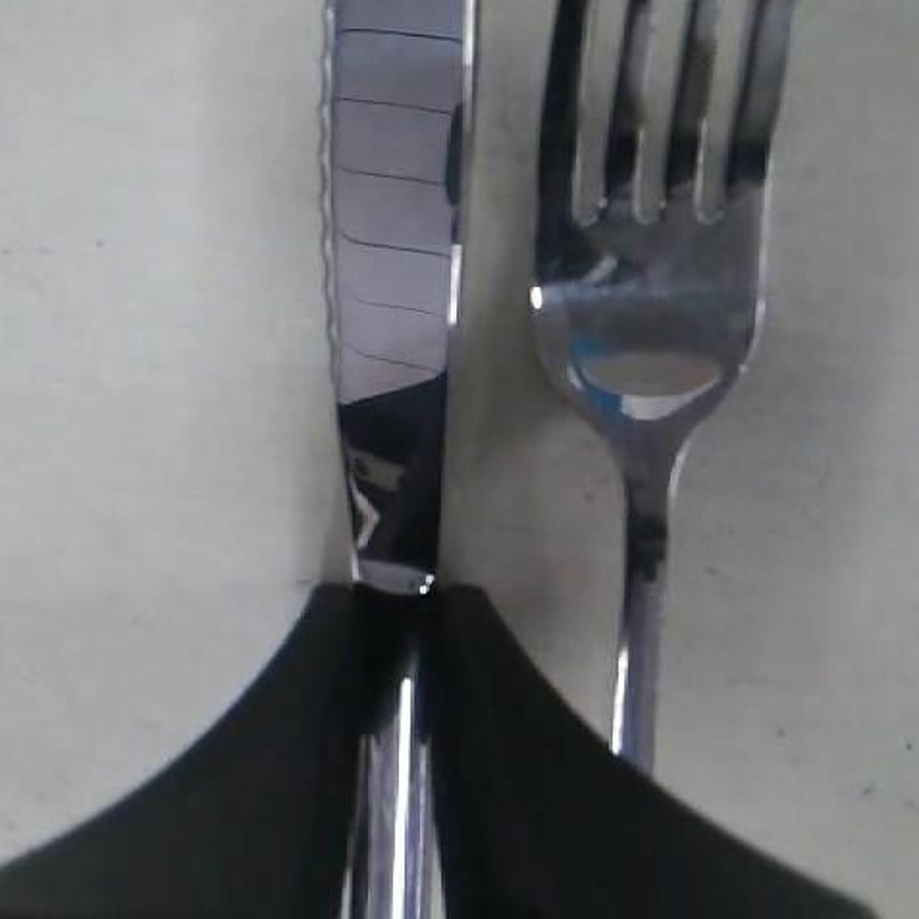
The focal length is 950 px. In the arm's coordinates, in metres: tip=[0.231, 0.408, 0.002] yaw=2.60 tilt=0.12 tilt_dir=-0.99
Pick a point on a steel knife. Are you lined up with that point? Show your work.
Steel knife: pixel (393, 322)
Going straight down, the gripper lands at: (386, 672)
Error right in the picture ~ 0.000 m
Error up in the picture ~ 0.045 m
Picture right, in the arm's axes = (cos(yaw), sin(yaw)) = (cos(2.60), sin(2.60)) = (-0.857, 0.516)
Picture up, in the arm's axes = (-sin(yaw), cos(yaw)) = (-0.516, -0.857)
Move = error right * picture right + error up * picture up = 0.000 * (-0.857, 0.516) + 0.045 * (-0.516, -0.857) = (-0.023, -0.039) m
New position = tip + move = (0.231, 0.408) + (-0.023, -0.039) = (0.208, 0.369) m
Length of the move = sqrt((-0.023)**2 + (-0.039)**2) = 0.045 m
Lined up (within 0.02 m)? 0.045 >= 0.02, so no
